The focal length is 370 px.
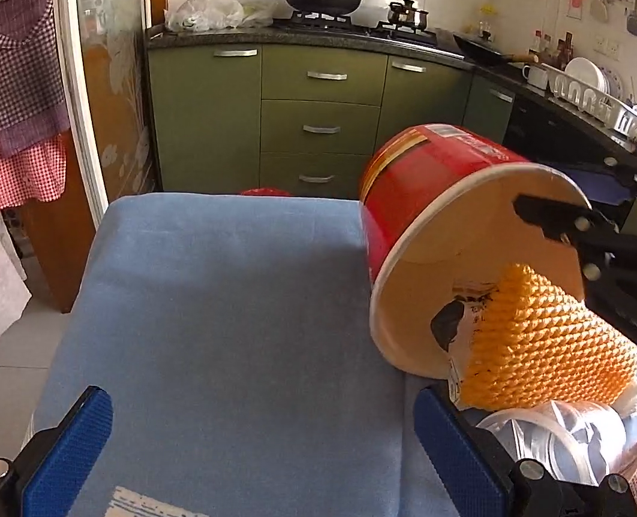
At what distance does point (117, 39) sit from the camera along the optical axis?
807 millimetres

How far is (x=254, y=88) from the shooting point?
4.070 ft

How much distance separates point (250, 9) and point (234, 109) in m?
0.406

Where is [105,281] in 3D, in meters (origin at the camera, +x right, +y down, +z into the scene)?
(-0.119, 0.012, 0.183)

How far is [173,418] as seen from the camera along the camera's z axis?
0.136m

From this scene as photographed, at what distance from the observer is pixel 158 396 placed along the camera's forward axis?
142 millimetres

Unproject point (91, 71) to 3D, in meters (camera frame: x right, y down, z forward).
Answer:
(-0.497, -0.452, 0.656)

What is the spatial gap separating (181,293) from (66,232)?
0.946 m

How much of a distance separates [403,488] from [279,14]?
4.925 ft

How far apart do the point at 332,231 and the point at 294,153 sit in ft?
4.291

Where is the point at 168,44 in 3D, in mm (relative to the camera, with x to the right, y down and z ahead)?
(-480, -758, 1047)

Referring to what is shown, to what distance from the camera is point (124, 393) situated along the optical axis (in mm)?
140

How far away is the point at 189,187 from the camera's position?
1.463 m

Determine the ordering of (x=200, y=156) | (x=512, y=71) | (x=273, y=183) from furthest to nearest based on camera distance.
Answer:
(x=273, y=183)
(x=200, y=156)
(x=512, y=71)

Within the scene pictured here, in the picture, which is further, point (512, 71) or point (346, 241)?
point (512, 71)

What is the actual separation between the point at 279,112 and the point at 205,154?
33.9 centimetres

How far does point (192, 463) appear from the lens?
123 mm

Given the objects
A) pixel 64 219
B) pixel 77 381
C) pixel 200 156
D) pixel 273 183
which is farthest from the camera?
pixel 273 183

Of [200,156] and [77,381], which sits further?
[200,156]

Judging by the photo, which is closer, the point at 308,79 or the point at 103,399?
the point at 103,399

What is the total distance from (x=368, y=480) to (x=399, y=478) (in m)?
0.013

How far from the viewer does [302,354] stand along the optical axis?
0.164 metres

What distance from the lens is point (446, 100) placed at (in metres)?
1.398
